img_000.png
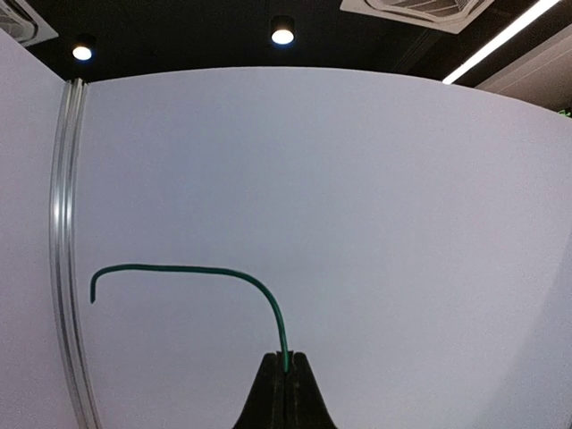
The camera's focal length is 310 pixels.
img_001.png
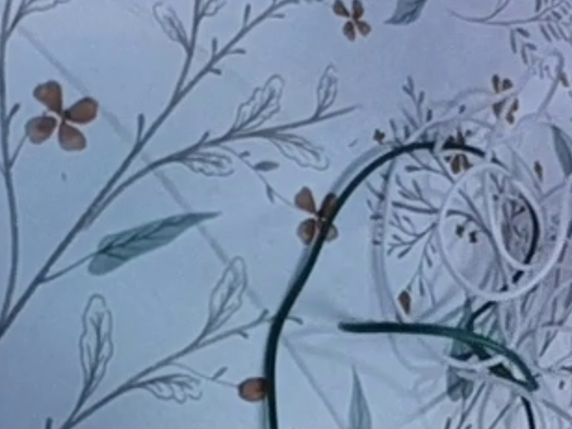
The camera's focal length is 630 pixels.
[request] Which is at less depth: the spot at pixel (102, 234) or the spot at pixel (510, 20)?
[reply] The spot at pixel (102, 234)
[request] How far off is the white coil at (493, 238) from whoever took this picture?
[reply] 18.9 cm
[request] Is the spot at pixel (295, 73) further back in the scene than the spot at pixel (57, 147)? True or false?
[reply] True
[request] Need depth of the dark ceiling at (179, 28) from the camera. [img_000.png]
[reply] 273.3 cm
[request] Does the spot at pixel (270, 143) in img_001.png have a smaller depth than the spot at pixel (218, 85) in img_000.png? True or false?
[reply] True
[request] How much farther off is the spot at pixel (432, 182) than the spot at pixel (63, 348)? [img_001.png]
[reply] 6.5 cm
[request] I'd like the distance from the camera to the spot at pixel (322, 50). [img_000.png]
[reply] 323.1 cm
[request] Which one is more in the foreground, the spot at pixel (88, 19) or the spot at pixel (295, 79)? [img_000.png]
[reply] The spot at pixel (295, 79)
